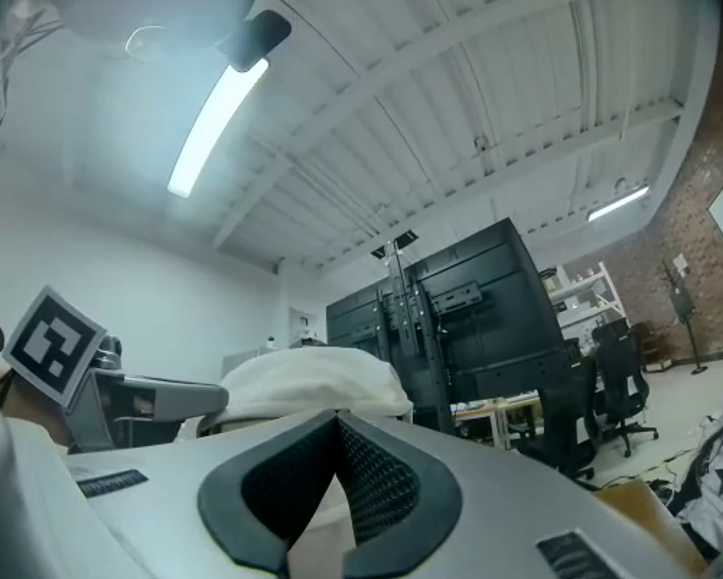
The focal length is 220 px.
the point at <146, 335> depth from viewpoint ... 1.52 metres
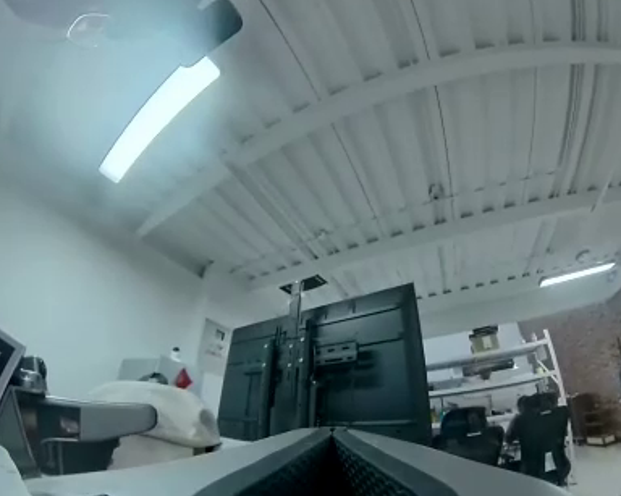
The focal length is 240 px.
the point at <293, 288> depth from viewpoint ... 1.43 metres
